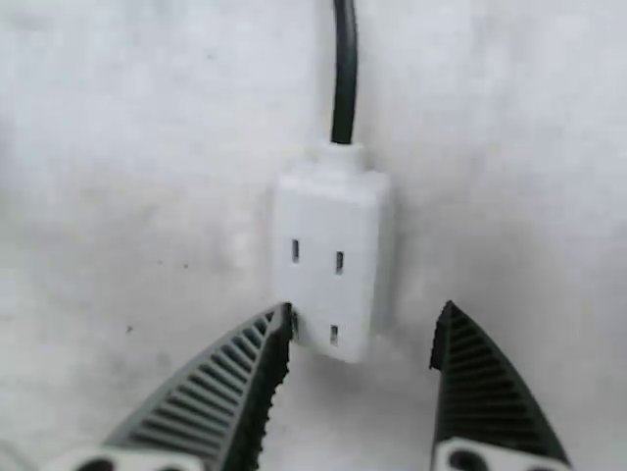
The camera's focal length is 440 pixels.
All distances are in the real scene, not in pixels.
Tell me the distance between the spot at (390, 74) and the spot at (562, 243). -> 7.3 cm.
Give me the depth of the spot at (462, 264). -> 13.2 cm.
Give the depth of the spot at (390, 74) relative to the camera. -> 10.6 cm.
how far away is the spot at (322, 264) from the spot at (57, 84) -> 7.5 cm.
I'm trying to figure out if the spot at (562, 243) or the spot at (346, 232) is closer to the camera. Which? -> The spot at (346, 232).
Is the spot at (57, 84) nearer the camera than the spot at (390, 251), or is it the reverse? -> The spot at (57, 84).
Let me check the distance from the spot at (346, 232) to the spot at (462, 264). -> 4.6 cm.
